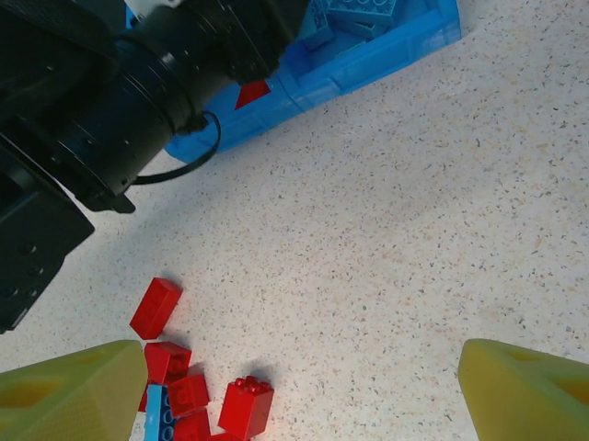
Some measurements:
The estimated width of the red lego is 1.5 inches.
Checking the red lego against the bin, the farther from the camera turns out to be the red lego.
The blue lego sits 13.9 inches from the camera.
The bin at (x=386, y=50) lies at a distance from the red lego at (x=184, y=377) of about 14.8 inches.
